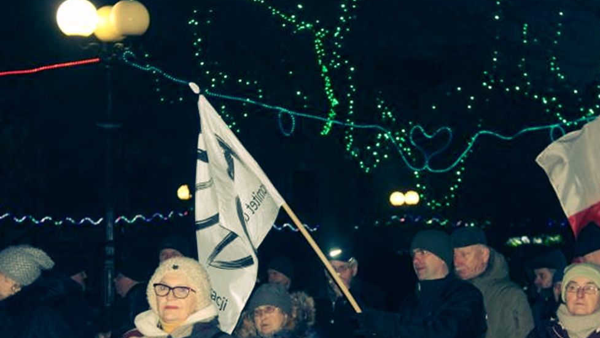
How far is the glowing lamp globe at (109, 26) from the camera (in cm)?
1093.0
